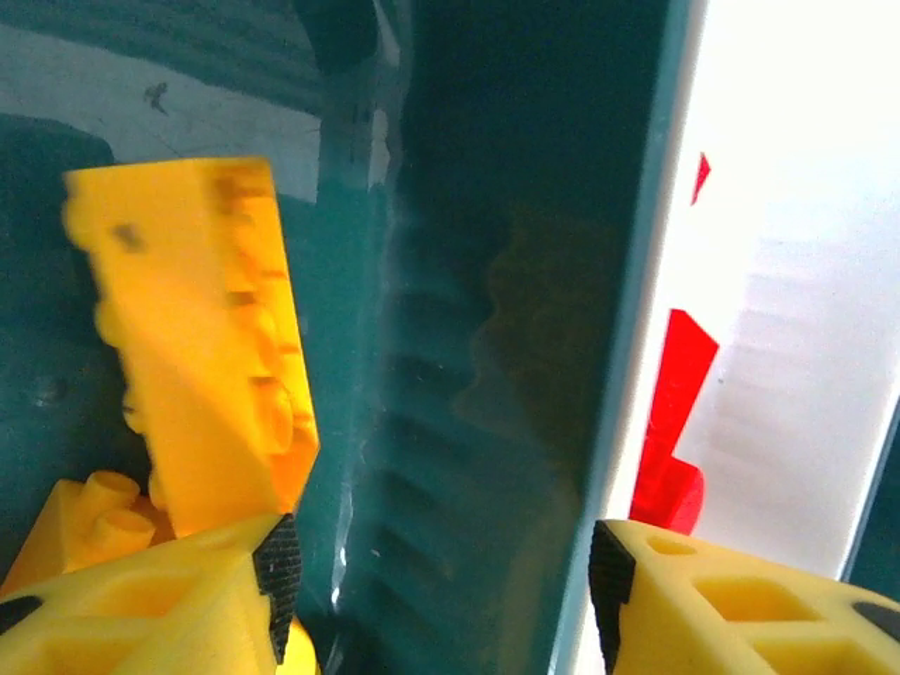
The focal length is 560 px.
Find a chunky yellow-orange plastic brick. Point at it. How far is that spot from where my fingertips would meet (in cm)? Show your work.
Where the fingertips would meet: pixel (445, 544), depth ~ 9.4 cm
Chunky yellow-orange plastic brick: pixel (183, 242), depth ~ 8.4 cm
Ahead = object depth - fingertip depth = 8.4 - 9.4 = -1.0 cm
Right of the fingertips ~ -4.0 cm
Down from the fingertips ~ -4.9 cm
Distance = sqrt(ahead**2 + right**2 + down**2) = sqrt((-1.0)**2 + (-4.0)**2 + (-4.9)**2) = 6.4 cm
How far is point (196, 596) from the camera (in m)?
0.064
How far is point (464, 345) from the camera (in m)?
0.121
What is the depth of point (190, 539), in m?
0.079
